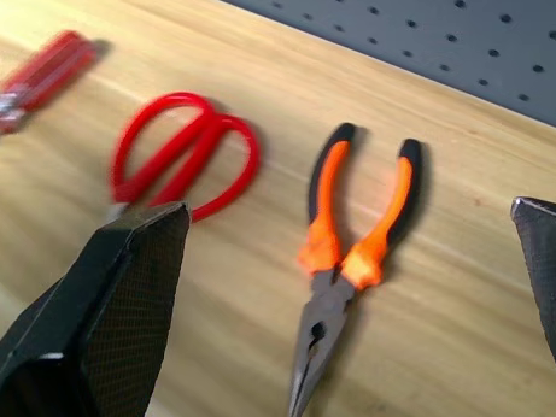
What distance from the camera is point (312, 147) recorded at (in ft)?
0.943

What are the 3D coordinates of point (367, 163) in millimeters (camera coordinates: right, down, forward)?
(54, -27, 281)

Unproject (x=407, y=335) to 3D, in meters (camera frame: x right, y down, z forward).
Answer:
(0.065, 0.064, 0.239)

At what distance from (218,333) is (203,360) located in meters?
0.016

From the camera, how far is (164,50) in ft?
1.113

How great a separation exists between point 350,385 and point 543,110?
0.191m

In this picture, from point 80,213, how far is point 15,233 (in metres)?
0.041

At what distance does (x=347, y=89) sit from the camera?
306 mm

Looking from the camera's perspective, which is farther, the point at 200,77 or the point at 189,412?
the point at 200,77

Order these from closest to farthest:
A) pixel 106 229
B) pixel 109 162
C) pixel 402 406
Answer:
pixel 106 229
pixel 402 406
pixel 109 162

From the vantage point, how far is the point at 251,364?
9.64 inches

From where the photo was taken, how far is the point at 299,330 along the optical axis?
23.1 centimetres

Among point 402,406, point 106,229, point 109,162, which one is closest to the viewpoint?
point 106,229

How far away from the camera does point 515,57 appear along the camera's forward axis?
0.816ft

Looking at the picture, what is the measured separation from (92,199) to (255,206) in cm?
10.2

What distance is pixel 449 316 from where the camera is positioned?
0.240 metres

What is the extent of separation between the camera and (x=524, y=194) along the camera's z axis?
259 millimetres

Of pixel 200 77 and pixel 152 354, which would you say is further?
pixel 200 77

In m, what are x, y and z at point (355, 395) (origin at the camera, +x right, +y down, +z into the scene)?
(0.038, 0.090, 0.232)

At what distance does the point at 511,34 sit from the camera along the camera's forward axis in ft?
0.781

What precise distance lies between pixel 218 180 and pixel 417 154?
0.117m

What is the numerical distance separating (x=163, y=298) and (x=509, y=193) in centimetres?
23.1

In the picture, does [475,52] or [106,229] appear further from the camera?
[475,52]
